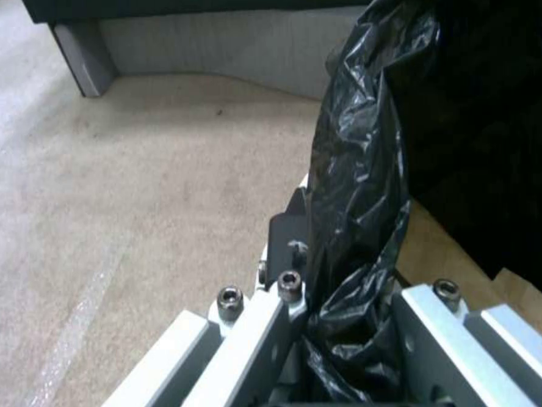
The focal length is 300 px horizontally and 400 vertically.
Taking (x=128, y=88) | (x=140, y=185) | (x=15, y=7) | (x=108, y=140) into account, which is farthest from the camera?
(x=15, y=7)

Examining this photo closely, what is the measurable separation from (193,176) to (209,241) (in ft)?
0.499

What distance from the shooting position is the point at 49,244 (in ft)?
1.868

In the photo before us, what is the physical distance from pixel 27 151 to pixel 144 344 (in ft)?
1.991

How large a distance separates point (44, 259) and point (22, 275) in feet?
0.120

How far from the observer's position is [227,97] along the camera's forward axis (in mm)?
813

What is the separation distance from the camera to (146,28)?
848mm

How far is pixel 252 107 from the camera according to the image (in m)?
0.773

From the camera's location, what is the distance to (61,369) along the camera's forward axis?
1.397 ft

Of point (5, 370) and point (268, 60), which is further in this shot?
point (268, 60)

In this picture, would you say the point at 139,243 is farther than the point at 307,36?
No

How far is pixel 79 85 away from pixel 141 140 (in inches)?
12.49

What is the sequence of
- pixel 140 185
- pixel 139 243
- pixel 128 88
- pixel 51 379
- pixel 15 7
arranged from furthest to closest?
pixel 15 7 > pixel 128 88 > pixel 140 185 > pixel 139 243 > pixel 51 379

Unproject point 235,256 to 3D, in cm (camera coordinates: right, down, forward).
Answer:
(-6.1, 6.8, 51.0)

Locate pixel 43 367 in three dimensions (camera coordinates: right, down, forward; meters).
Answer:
(-0.330, 0.178, 0.431)

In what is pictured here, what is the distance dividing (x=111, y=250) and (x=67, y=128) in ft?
1.414

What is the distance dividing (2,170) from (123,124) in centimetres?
28.6

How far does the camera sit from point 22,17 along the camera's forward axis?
1.411 metres

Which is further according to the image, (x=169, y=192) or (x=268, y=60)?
(x=268, y=60)

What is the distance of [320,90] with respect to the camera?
731mm

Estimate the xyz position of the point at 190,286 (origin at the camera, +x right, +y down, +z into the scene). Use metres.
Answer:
(-0.131, 0.101, 0.484)

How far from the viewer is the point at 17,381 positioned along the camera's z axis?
0.424 meters

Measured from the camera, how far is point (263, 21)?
70.7 centimetres
